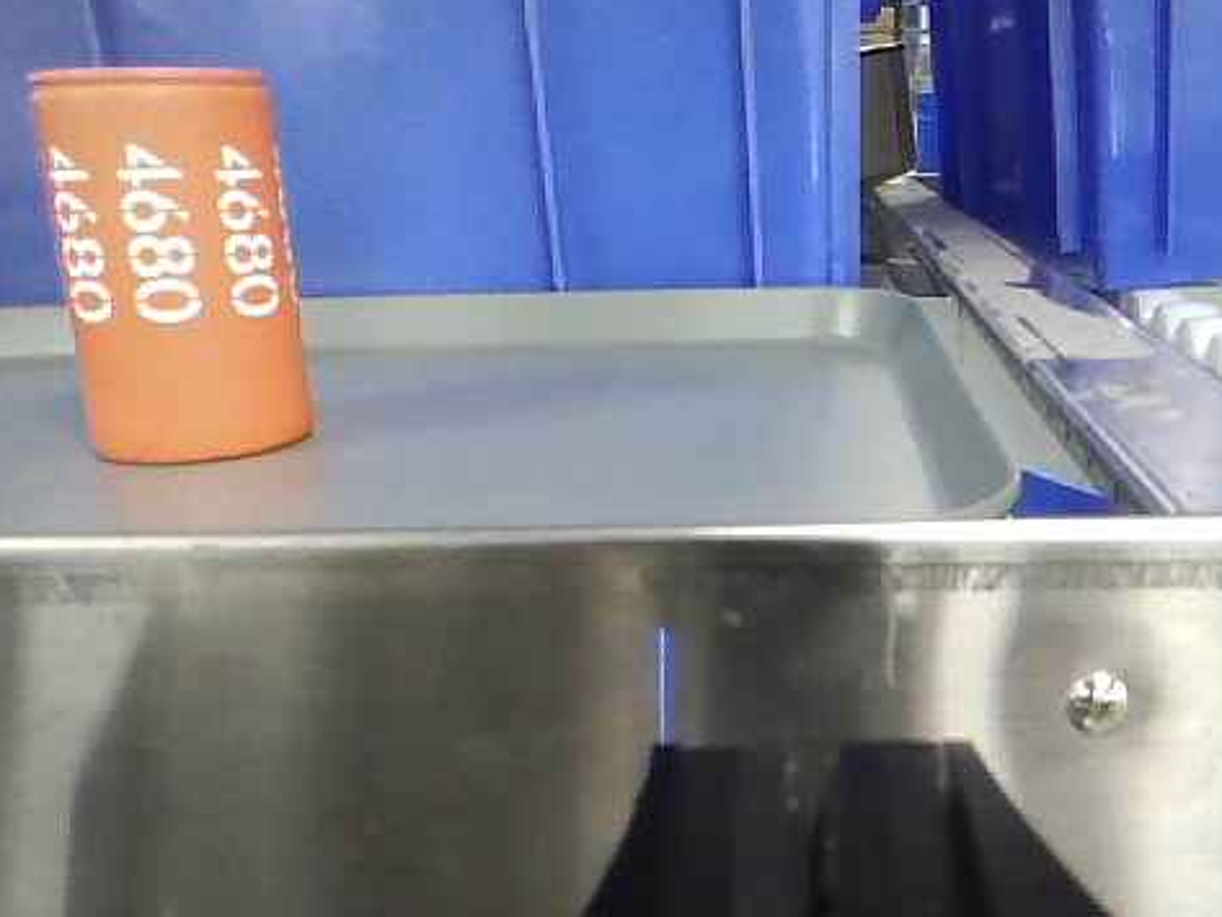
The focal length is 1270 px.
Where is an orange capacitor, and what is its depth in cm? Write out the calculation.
Location: (174, 262)
Edge pixels: (147, 67), (200, 461)
Apparent span = sqrt((200 - 147)**2 + (461 - 67)**2) = 398 px
True span ~ 8.3 cm
Distance from the camera = focal length * true span / apparent span = 1270 * 8.3 / 398 = 26.5 cm
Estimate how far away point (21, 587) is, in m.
0.184
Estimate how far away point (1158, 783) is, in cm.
18.9
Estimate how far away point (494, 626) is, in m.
0.182
